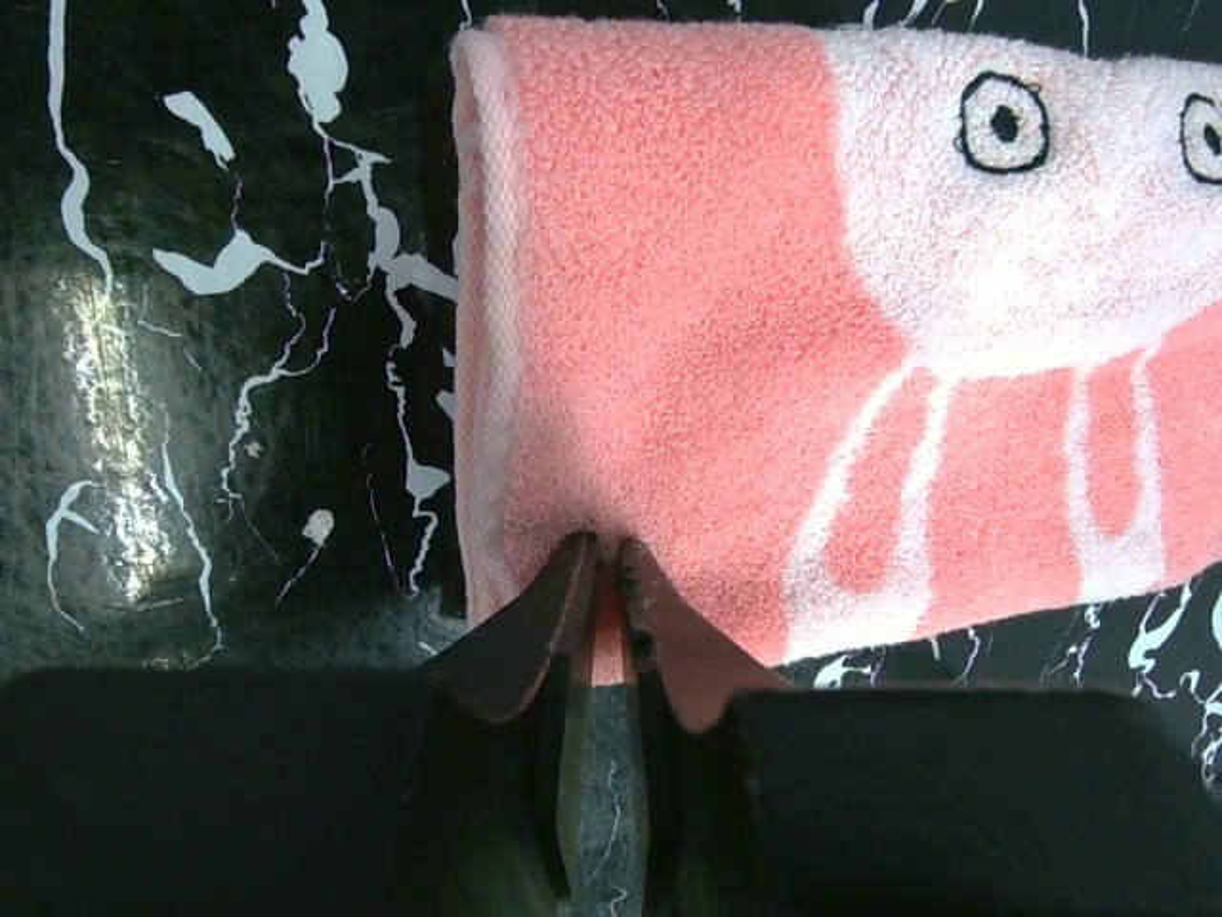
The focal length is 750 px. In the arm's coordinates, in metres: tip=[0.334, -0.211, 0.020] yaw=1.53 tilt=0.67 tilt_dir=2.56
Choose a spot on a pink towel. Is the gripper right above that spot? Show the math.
Pink towel: at (842, 316)
Spot straight below the gripper: (604, 562)
Offset right in the image: about 0.044 m
Offset up in the image: about 0.049 m
Image right, in the arm's axes = (cos(yaw), sin(yaw)) = (cos(1.53), sin(1.53)) = (0.041, 0.999)
Image up, in the arm's axes = (-sin(yaw), cos(yaw)) = (-0.999, 0.041)
Move = offset right * image right + offset up * image up = 0.044 * (0.041, 0.999) + 0.049 * (-0.999, 0.041) = (-0.047, 0.046) m
New position = tip + move = (0.334, -0.211) + (-0.047, 0.046) = (0.287, -0.165) m
Distance to move = sqrt((-0.047)^2 + 0.046^2) = 0.066 m
Lined up (within 0.02 m)? 0.066 >= 0.02, so no
